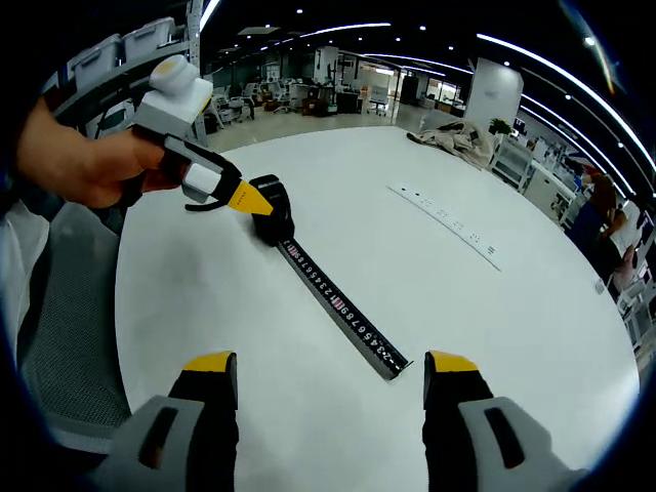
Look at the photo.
pixel (238, 112) depth (from camera) = 355.6 centimeters
range to pixel (220, 265) = 27.4 centimeters
pixel (238, 112) distance from pixel (414, 298) = 493.3 centimeters
shallower of pixel (334, 67) and pixel (221, 162) = pixel (221, 162)
Euclidean pixel (221, 162)–pixel (210, 337) = 21.7 centimeters
closer: pixel (414, 298) or pixel (210, 337) = pixel (210, 337)
